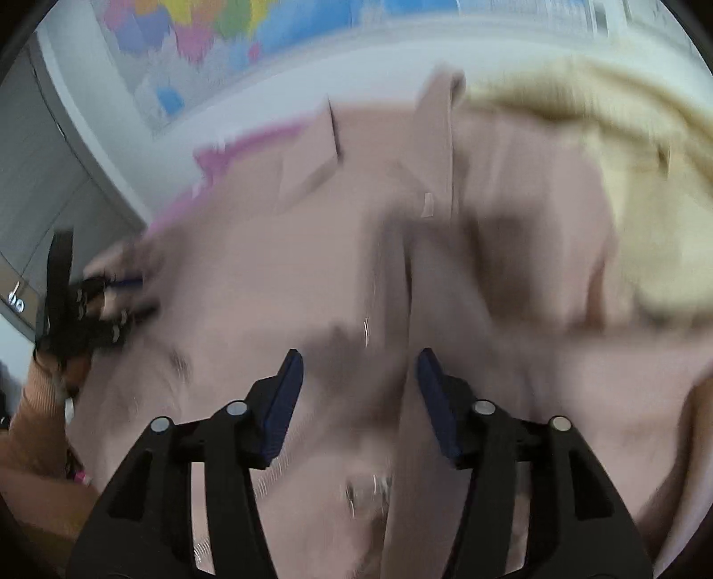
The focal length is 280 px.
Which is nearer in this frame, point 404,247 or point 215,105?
point 404,247

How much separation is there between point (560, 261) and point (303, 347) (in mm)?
149

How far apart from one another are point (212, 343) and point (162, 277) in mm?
155

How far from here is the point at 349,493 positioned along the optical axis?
10.5 cm

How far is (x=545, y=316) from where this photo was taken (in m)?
0.108

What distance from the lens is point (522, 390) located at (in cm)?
9.7

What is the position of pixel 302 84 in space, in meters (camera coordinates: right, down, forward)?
(-0.076, -0.286, 0.295)

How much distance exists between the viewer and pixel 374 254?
18.0 centimetres

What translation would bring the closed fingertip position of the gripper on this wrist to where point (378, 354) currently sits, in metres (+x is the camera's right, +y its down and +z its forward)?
(0.010, -0.004, 0.013)

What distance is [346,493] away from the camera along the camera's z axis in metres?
0.106

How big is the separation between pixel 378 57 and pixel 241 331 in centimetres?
31.6

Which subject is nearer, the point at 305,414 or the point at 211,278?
the point at 305,414

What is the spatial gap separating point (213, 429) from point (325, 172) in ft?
0.854

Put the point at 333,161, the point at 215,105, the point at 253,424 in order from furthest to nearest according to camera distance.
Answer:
the point at 215,105, the point at 333,161, the point at 253,424

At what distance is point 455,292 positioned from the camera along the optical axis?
13.6 cm

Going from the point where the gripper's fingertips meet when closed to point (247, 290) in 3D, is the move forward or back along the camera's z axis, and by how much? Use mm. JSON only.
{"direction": "forward", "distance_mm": 76}

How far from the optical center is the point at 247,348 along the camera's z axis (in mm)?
174

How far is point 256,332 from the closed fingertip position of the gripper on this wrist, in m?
0.087

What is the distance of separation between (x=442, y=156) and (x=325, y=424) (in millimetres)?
191

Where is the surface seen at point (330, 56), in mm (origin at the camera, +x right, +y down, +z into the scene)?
(-34, -289, 244)

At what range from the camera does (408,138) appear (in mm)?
220

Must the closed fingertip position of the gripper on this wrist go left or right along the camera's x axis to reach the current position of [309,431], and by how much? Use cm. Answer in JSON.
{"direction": "left", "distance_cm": 2.6}

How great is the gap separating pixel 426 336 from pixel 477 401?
0.055 metres

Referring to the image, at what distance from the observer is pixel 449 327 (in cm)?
12.8

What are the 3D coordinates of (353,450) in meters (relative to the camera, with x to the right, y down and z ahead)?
(-0.002, 0.076, 0.117)

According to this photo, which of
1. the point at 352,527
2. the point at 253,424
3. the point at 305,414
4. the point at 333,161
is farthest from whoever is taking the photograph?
the point at 333,161

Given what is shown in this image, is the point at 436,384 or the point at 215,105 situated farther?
the point at 215,105
